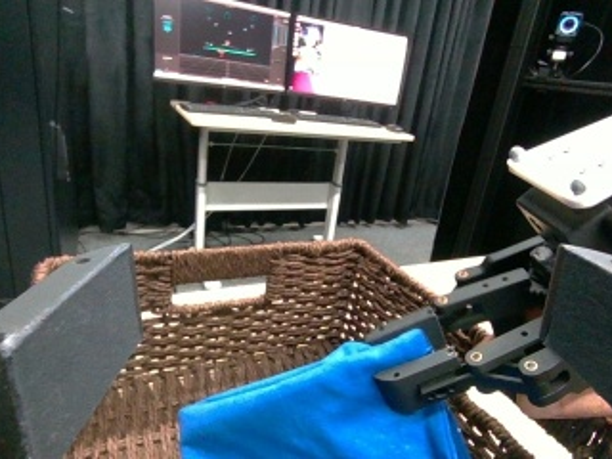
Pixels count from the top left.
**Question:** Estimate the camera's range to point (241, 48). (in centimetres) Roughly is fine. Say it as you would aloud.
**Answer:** One hundred eighty-seven centimetres

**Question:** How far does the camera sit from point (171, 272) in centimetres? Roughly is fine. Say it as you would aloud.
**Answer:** Thirty-two centimetres

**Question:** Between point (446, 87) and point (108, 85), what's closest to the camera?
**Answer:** Point (108, 85)

